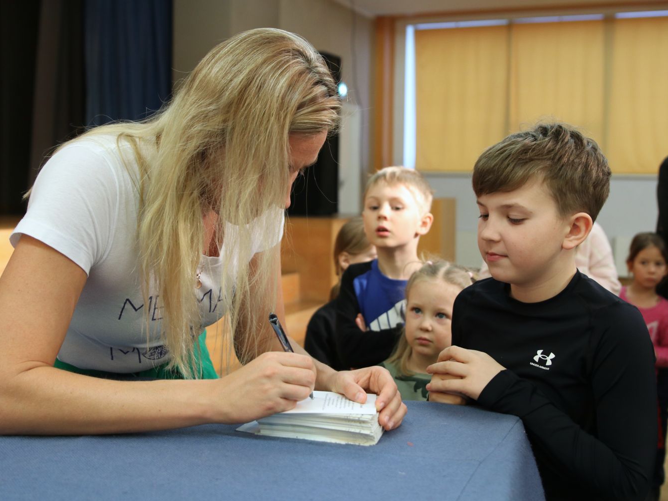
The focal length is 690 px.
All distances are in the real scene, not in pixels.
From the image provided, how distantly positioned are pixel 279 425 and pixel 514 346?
43 centimetres

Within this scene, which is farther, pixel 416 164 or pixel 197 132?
pixel 416 164

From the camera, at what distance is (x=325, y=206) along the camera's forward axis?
17.9ft

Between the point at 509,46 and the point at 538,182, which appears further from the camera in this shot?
the point at 509,46

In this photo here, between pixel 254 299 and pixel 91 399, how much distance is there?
1.60 feet

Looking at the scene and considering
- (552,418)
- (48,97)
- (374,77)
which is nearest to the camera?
(552,418)

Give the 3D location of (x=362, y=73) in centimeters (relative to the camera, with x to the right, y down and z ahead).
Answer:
(30, -183, 714)

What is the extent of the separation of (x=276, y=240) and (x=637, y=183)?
243 inches

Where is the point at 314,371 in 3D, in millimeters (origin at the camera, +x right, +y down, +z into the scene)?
(-27, 172, 976)

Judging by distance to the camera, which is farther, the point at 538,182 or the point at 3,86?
the point at 3,86

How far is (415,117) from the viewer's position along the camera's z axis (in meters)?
7.31

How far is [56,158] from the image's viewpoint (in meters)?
1.03

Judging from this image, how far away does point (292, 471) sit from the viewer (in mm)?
827

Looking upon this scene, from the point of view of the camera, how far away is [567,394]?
110 cm

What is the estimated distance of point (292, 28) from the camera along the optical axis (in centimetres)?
561

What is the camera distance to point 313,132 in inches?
44.8

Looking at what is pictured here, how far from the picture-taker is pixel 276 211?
47.3 inches

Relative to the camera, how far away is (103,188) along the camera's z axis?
3.41ft

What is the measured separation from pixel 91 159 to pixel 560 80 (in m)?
6.51

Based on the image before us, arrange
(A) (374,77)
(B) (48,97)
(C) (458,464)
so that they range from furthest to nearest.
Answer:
1. (A) (374,77)
2. (B) (48,97)
3. (C) (458,464)

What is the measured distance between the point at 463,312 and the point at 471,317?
29 mm

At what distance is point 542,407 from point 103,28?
5.23m

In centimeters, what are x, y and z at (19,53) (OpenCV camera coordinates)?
(-295, -185, 647)
